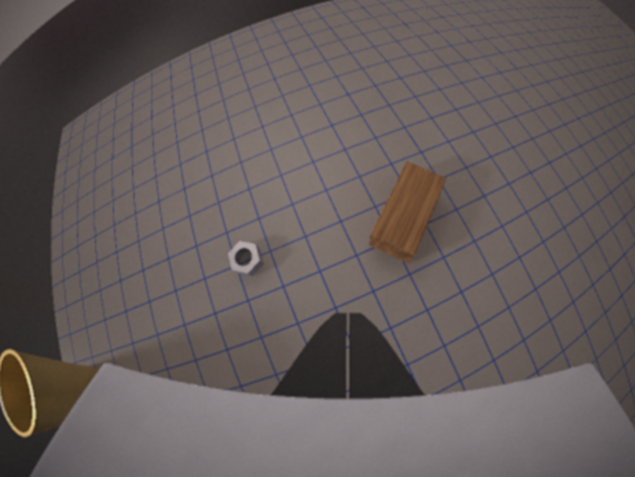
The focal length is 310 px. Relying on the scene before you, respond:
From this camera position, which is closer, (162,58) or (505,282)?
(505,282)

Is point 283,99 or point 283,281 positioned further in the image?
point 283,99

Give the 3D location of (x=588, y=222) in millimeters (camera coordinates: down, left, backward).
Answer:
(-11, -282, -234)

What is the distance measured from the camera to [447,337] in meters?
0.228

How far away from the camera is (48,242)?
106.0 centimetres

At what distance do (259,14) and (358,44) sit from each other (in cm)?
141.0

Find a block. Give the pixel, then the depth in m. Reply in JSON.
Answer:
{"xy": [407, 212], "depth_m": 0.233}

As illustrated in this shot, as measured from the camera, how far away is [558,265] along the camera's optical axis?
0.228 meters

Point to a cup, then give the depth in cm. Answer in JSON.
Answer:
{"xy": [47, 384], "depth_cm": 16.8}

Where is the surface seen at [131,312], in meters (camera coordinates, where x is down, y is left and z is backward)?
(0.077, 0.188, -0.269)

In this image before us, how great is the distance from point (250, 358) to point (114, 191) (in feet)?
0.833

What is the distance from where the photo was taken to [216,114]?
32.9 cm

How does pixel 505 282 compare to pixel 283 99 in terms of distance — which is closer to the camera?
pixel 505 282

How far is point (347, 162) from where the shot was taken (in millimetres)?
287

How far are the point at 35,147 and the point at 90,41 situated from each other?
3.335 feet

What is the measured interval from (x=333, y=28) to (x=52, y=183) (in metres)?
1.607

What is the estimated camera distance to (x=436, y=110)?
294mm

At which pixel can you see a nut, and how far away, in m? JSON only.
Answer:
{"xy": [238, 254], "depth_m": 0.265}

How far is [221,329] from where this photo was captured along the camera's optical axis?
254 millimetres

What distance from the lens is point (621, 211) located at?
229 millimetres
